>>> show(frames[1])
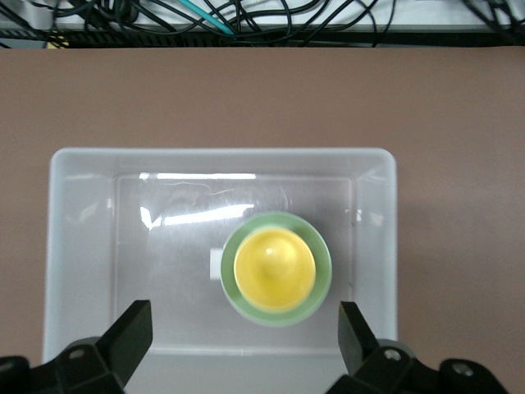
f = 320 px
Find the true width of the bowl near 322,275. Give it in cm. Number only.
11.7
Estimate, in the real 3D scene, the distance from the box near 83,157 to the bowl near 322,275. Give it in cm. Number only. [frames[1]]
26.9
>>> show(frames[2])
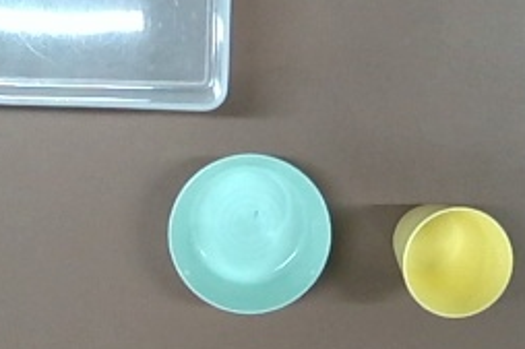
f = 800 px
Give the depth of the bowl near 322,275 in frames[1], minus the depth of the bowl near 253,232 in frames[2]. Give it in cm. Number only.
-29.8
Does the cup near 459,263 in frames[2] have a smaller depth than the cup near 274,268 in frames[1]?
No.
